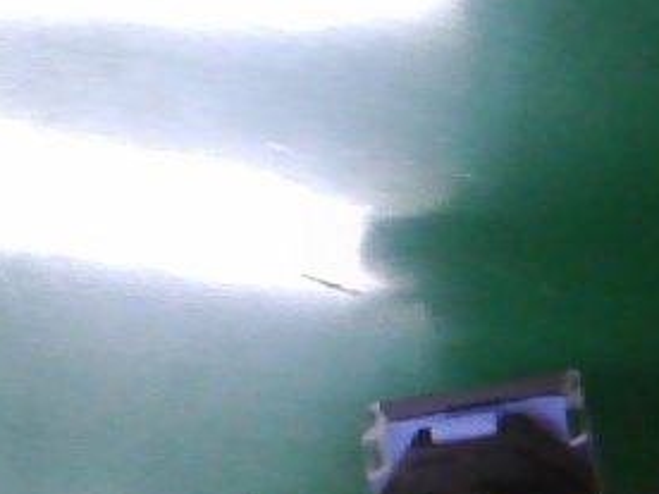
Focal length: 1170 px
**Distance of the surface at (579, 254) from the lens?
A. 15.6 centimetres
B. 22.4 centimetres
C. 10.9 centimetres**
B.

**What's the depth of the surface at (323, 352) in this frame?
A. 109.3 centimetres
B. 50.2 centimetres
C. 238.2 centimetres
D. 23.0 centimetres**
D.

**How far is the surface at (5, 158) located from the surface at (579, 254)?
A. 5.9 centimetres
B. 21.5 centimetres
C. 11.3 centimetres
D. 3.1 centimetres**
C.

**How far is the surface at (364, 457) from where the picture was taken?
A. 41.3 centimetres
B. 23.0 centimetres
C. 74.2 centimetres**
B.

